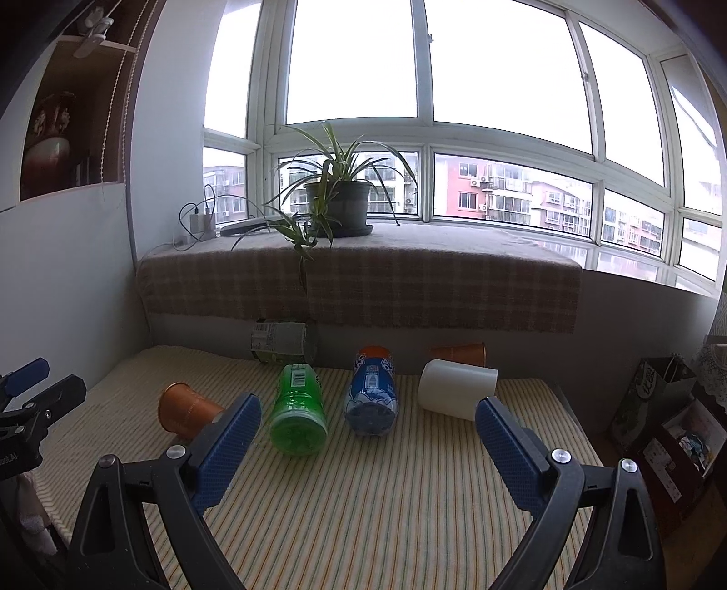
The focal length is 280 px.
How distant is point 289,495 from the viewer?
0.236 m

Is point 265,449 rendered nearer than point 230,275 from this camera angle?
Yes

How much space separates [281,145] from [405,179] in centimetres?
57.0

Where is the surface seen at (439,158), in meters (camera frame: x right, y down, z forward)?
(0.312, -0.651, 1.031)

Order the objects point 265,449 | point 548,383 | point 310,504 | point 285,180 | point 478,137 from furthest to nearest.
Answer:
point 285,180
point 478,137
point 548,383
point 265,449
point 310,504

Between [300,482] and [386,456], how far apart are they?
0.339 feet

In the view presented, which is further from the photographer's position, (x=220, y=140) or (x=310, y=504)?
(x=220, y=140)

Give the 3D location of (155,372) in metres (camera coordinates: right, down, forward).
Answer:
(-0.404, 0.118, 0.413)

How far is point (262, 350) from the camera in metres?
0.437

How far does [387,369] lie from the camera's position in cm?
36.6

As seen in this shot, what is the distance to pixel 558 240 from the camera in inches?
39.48

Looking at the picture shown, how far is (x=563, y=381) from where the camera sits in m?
0.476

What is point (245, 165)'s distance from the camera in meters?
1.023

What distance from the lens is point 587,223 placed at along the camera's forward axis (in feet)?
3.380

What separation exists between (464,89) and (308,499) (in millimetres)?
1384

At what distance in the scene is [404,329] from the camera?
1.546ft

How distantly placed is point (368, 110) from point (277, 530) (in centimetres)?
131.8
